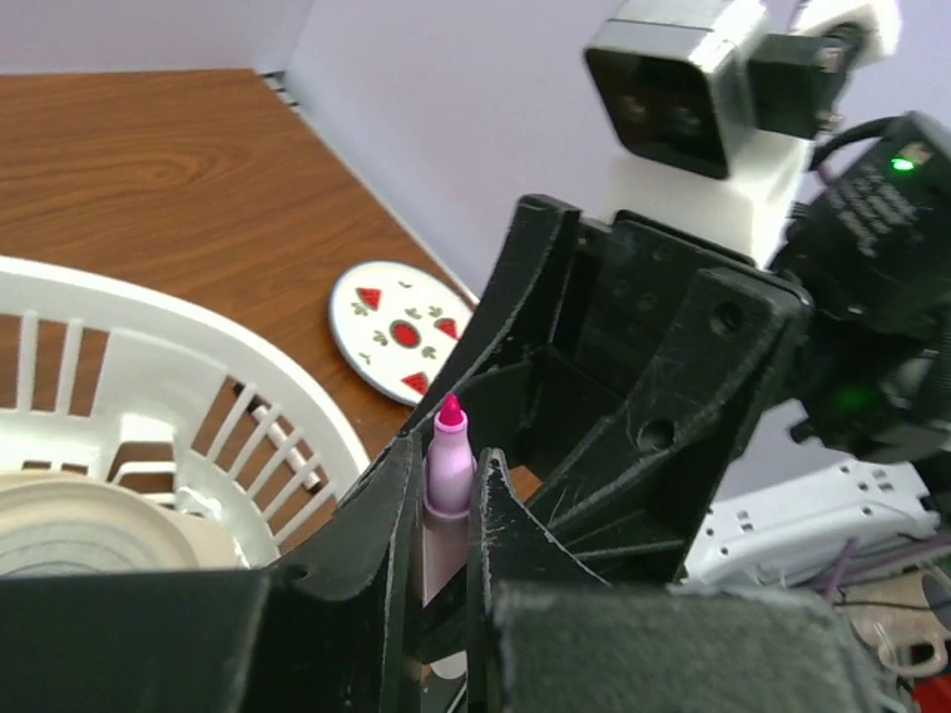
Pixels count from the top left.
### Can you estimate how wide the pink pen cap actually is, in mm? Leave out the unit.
11

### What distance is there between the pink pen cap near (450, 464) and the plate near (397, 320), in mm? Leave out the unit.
557

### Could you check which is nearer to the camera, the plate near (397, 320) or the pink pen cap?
pink pen cap

